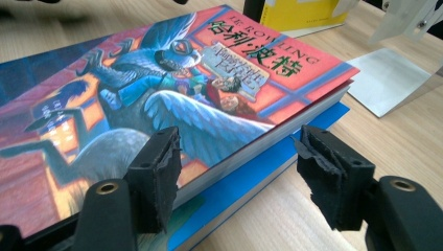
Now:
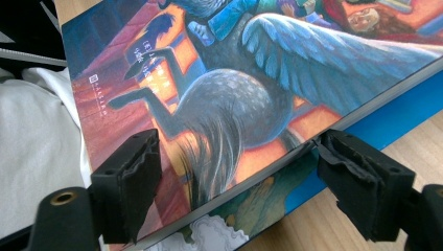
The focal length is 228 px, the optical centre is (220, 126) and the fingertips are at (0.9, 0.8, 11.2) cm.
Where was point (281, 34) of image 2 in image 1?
[175, 106]
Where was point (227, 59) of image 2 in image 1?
[129, 121]
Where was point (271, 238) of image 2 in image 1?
out of view
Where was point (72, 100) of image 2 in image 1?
out of view
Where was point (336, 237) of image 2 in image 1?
out of view
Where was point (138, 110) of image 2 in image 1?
[32, 160]
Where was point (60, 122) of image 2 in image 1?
out of view
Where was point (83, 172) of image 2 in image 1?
out of view
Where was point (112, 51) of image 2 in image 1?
[17, 106]
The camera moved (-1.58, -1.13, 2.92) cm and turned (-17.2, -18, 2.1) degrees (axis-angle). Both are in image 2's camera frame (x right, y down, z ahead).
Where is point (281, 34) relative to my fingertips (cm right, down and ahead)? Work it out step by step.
Match in image 1: (175, 106)
Lens distortion: small
With the camera's turn undone = (175, 106) rotated by (17.2, 18, -2.1) degrees = (245, 34)
Parallax in x = 245 − 281 = -36 px
Pixels from centre = 245 − 220 = 25 px
Depth = (focal length × move right − pixels from centre × move ahead) ÷ parallax = (228 × (-1.58) − 25 × 2.92) ÷ (-36) = (-360.24 − 73) ÷ (-36) = -433.24 ÷ (-36) = 12.0 cm
Right of the camera = (x − centre x) × depth ÷ focal length = (281 − 220) × 12.0 ÷ 228 = 3.2 cm
Down from the camera = (y − centre y) × depth ÷ focal length = (34 − 126) × 12.0 ÷ 228 = -4.8 cm
From the fingertips = (right, down, depth) − fingertips = (3.2, -4.8, 12.0) − (0.9, 0.8, 11.2) = (2.3, -5.6, 0.8) cm
Between the fingers? no
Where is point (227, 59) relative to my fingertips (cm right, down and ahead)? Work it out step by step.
Match in image 1: (129, 121)
Lens distortion: small
With the camera's turn undone = (129, 121) rotated by (17.2, 18, -2.1) degrees = (202, 54)
Parallax in x = 202 − 227 = -25 px
Pixels from centre = 202 − 220 = -18 px
Depth = (focal length × move right − pixels from centre × move ahead) ÷ parallax = (228 × (-1.58) − (-18) × 2.92) ÷ (-25) = (-360.24 − (-52.56)) ÷ (-25) = -307.68 ÷ (-25) = 12.3 cm
Right of the camera = (x − centre x) × depth ÷ focal length = (227 − 220) × 12.3 ÷ 228 = 0.4 cm
Down from the camera = (y − centre y) × depth ÷ focal length = (59 − 126) × 12.3 ÷ 228 = -3.6 cm
From the fingertips = (right, down, depth) − fingertips = (0.4, -3.6, 12.3) − (0.9, 0.8, 11.2) = (-0.5, -4.4, 1.1) cm
Between the fingers? no
